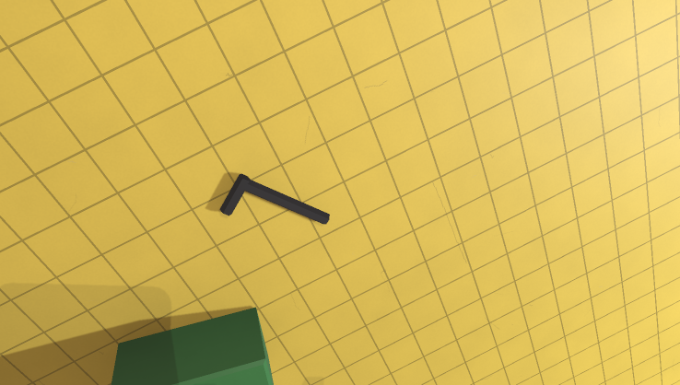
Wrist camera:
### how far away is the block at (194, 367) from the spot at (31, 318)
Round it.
7 cm

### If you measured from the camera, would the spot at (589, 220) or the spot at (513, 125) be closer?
the spot at (513, 125)

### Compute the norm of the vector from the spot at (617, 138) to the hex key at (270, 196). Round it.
17 cm

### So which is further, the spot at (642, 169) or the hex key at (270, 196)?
the spot at (642, 169)

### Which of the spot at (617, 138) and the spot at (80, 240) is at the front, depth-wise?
the spot at (80, 240)

